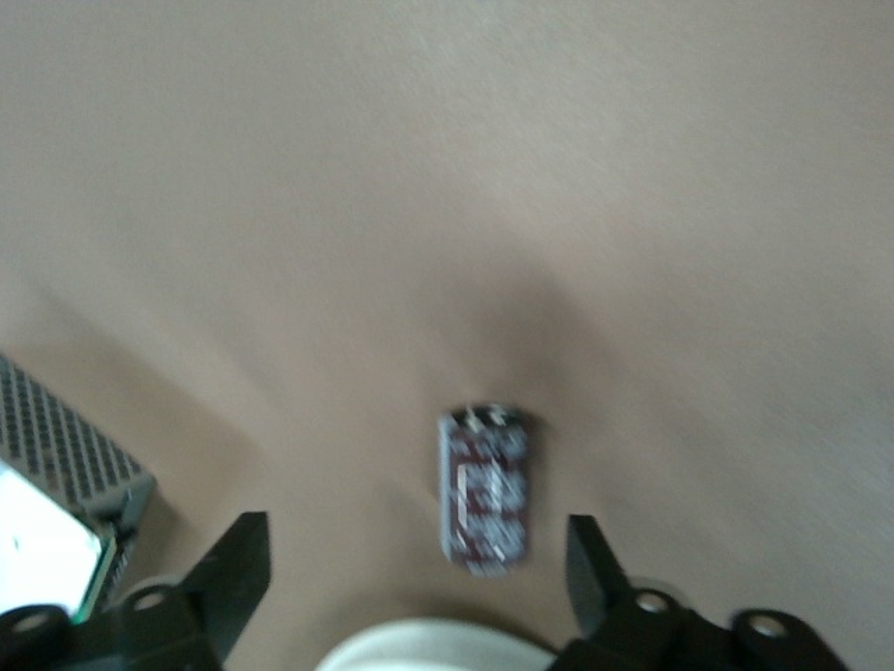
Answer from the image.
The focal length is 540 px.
I'd like to know the width of the electrolytic capacitor at x=486, y=489. Report lengths in mm.

27

Next: overall length of the electrolytic capacitor at x=486, y=489. Report lengths in mm.

54

